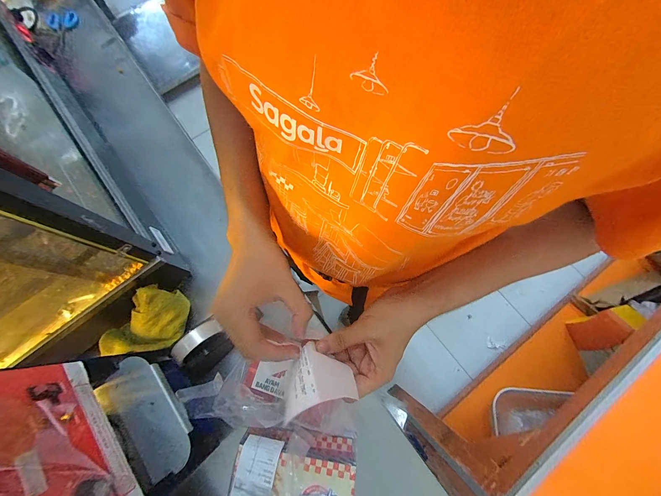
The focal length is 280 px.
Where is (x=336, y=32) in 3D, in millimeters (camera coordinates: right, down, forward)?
(3, -104, 135)

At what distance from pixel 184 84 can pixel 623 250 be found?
7.361 ft

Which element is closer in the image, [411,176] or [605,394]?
[411,176]

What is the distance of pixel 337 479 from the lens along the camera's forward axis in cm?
40.2

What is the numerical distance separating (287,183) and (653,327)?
0.81 metres

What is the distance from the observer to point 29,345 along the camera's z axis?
1.459 ft

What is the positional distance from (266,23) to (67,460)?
0.44 m

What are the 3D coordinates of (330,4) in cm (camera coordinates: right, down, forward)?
(0.0, -11.3, 12.9)

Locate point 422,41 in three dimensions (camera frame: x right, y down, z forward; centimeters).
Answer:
(3.9, -8.7, 11.8)

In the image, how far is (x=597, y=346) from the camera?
114.9 cm

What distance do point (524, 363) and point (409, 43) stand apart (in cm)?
149.7

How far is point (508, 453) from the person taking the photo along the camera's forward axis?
1.823 feet

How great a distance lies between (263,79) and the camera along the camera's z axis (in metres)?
0.18

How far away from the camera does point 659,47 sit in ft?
0.33

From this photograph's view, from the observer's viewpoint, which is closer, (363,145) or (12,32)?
(363,145)

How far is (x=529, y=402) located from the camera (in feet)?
3.64

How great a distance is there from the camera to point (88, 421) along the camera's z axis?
0.32m

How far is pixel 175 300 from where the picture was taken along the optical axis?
0.54 metres

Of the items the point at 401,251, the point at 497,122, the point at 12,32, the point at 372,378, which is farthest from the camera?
the point at 12,32

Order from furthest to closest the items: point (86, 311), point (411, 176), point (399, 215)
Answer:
point (86, 311)
point (399, 215)
point (411, 176)

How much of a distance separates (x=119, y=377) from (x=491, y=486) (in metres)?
0.67

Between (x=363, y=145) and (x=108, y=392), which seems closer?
(x=363, y=145)

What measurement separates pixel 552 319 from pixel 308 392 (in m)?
1.50
